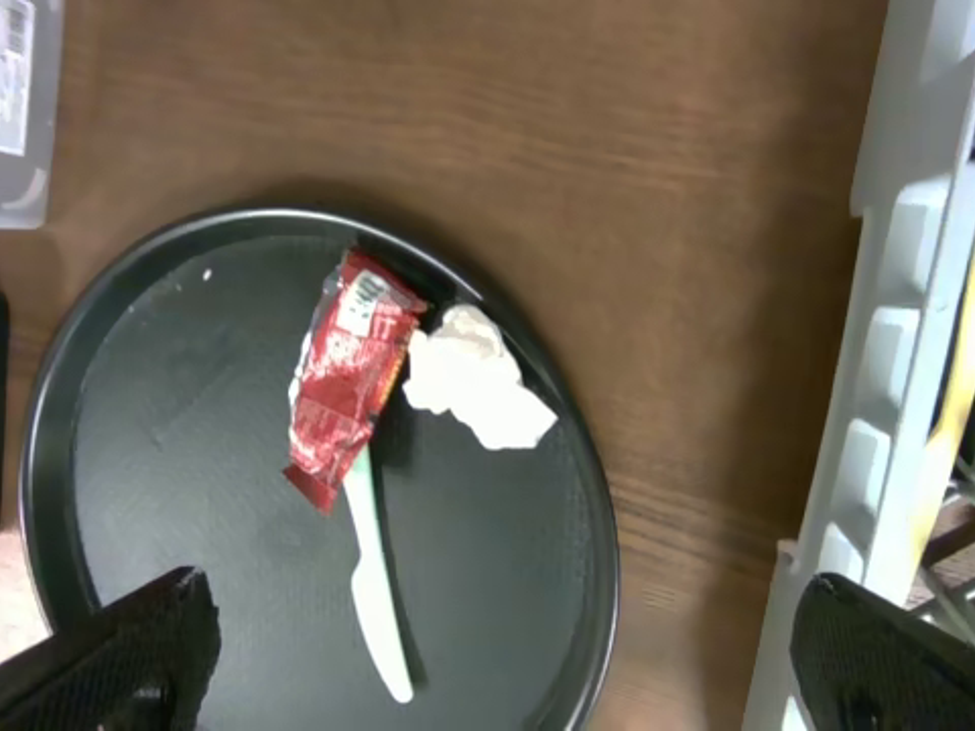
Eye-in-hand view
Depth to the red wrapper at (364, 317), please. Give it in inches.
13 inches

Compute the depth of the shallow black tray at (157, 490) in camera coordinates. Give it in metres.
0.40 metres

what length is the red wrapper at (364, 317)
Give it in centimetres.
12 centimetres

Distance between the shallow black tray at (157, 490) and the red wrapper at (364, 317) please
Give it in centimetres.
19 centimetres

